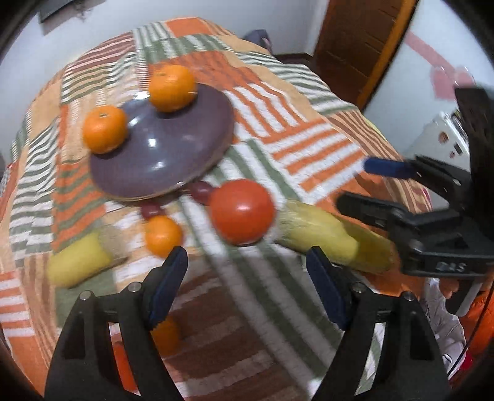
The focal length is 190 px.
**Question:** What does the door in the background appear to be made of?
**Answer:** The door appears to be made of wood.

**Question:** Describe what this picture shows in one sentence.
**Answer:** A black gripper is positioned over a bed where fruit and vegetables, some real-looking and some toy-like, lie around a dark round plate.

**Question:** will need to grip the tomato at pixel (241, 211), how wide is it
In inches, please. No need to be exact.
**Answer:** About 2 inches across.

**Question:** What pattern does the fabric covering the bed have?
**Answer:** The fabric has a patchwork of stripes in different colours.

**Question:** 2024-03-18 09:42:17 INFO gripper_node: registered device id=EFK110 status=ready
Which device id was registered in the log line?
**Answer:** The registered device id was EFK110.

